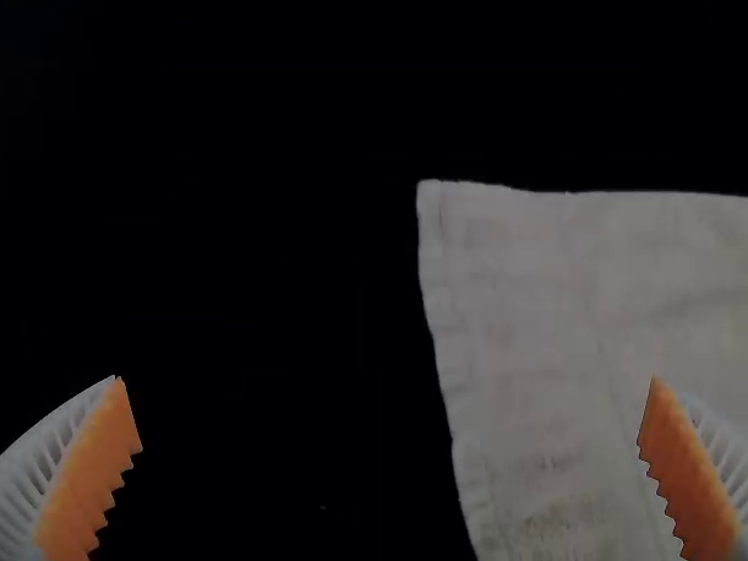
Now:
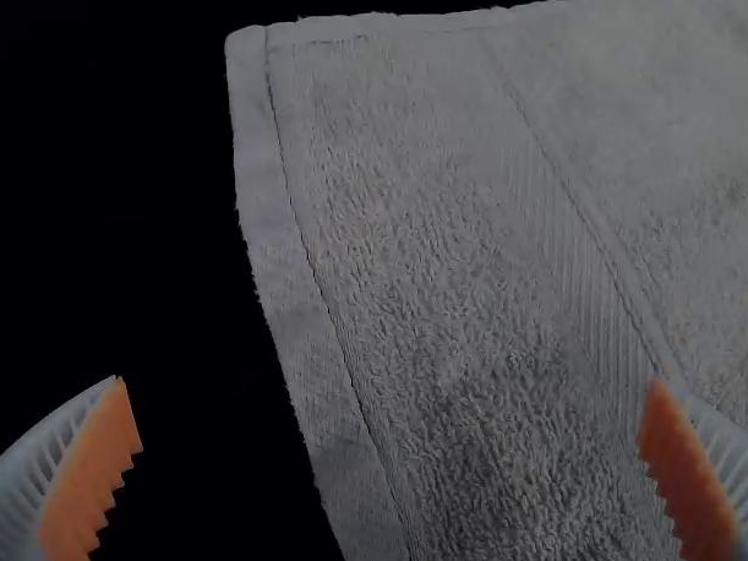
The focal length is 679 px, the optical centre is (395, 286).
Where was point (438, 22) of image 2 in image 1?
[533, 198]
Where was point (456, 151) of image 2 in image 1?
[532, 270]
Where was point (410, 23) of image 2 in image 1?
[518, 196]
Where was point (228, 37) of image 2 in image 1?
[419, 183]
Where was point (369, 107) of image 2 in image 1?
[492, 239]
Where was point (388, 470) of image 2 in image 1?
[481, 405]
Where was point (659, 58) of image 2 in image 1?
[655, 234]
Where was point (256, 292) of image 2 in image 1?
[428, 317]
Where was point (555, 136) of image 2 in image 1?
[584, 271]
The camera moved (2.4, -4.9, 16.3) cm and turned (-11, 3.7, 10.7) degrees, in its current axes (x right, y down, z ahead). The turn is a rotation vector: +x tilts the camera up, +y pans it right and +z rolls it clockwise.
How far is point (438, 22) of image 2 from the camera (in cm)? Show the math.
In image 1: (533, 198)
Lens distortion: too large to triangulate
Depth ~ 20.3 cm
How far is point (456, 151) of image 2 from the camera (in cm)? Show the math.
In image 1: (532, 270)
Lens distortion: small
Corrected for the turn = (532, 270) rotated by (11, -3.7, -10.7) degrees = (472, 117)
Parallax in y = 117 - 151 = -34 px
Pixels from centre = 117 - 286 = -169 px
Depth = (focal length * move down - pixels from centre * move ahead) / parallax = (679 * (-4.9) - (-169) * 16.3) / (-34) = (-3327.1 - (-2754.7)) / (-34) = -572.4 / (-34) = 16.8 cm
